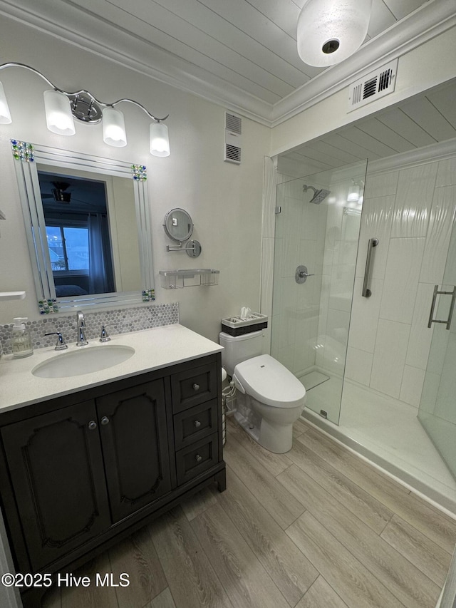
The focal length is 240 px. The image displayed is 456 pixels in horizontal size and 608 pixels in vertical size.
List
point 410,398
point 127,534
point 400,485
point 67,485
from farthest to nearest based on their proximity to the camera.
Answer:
point 410,398, point 400,485, point 127,534, point 67,485

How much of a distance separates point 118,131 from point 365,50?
1385 mm

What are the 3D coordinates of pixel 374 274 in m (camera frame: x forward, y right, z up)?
(2.34, 1.42, 0.28)

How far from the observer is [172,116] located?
1497 mm

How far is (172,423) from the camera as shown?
1.16 m

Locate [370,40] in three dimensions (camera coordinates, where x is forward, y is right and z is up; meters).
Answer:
(1.26, 0.74, 1.38)

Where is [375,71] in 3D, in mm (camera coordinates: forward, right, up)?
(1315, 806, 1267)

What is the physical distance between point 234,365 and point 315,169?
1.96 m

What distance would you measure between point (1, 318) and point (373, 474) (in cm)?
227

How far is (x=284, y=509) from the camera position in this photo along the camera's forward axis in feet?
4.34

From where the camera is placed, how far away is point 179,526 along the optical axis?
124 cm

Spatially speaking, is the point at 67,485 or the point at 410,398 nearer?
the point at 67,485

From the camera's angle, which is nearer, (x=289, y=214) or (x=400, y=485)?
(x=400, y=485)

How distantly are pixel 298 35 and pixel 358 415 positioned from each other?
8.00ft

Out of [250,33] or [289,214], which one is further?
[289,214]

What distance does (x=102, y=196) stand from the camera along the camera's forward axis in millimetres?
1325

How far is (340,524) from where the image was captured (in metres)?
1.25

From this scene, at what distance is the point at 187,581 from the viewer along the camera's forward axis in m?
1.02

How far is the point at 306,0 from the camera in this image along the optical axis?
3.36 feet

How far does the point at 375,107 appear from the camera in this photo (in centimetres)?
134

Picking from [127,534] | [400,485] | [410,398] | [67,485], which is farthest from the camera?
[410,398]

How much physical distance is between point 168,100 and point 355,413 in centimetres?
268

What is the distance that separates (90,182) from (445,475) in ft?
8.74
